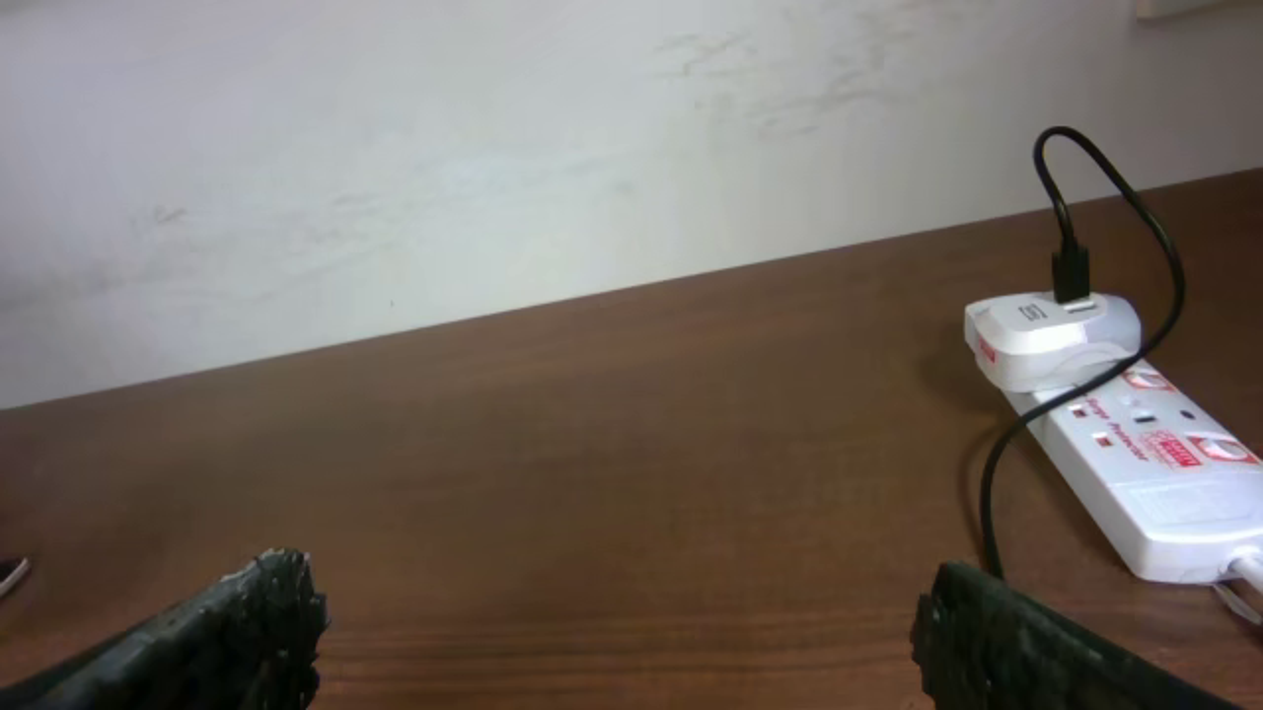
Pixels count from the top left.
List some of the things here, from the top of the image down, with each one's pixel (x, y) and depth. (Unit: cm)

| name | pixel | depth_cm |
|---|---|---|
| white USB charger | [1021, 342] | 31.8 |
| white power strip | [1175, 494] | 25.4 |

